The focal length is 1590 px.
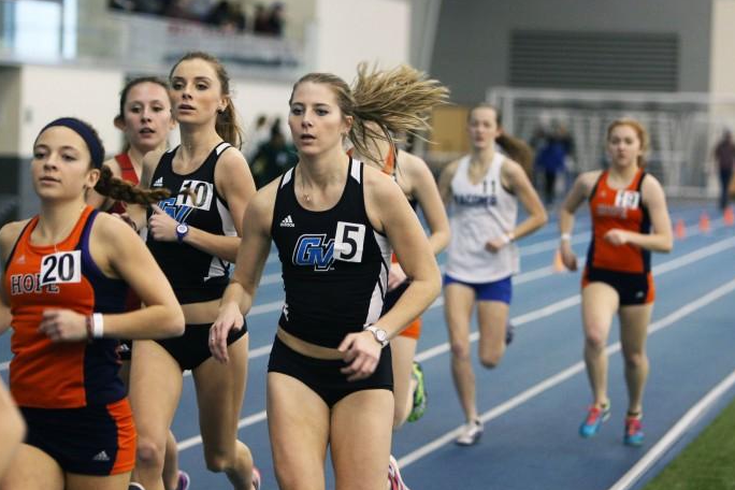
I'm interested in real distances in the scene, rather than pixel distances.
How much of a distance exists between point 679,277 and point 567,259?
40.5 feet

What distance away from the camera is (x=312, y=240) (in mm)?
5775

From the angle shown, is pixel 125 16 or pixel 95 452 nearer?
pixel 95 452

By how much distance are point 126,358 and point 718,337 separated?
1020cm

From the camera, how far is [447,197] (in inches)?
422

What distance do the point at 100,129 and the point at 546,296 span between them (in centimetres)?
984

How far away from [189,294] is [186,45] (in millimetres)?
21557

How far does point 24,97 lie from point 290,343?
19.4 meters

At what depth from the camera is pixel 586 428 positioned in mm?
10275

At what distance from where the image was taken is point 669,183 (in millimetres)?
42281

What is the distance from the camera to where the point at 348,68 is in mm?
35908

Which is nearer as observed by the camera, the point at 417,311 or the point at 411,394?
the point at 417,311

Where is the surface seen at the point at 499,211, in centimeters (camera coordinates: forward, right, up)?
(1043, 86, 22)

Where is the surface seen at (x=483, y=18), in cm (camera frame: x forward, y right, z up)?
(4833, 350, 686)

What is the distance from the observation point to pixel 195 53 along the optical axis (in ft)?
23.2

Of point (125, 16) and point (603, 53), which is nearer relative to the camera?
point (125, 16)

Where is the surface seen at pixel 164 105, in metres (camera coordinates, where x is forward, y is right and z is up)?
(7.18, -0.92, 0.63)

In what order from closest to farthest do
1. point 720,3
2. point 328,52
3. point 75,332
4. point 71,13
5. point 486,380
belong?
point 75,332, point 486,380, point 71,13, point 328,52, point 720,3

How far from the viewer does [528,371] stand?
13524 mm

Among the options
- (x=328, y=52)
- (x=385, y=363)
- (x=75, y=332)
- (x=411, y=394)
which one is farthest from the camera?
(x=328, y=52)

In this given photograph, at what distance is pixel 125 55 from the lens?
87.2 feet

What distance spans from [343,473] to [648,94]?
139 ft

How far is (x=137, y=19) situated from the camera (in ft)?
87.2
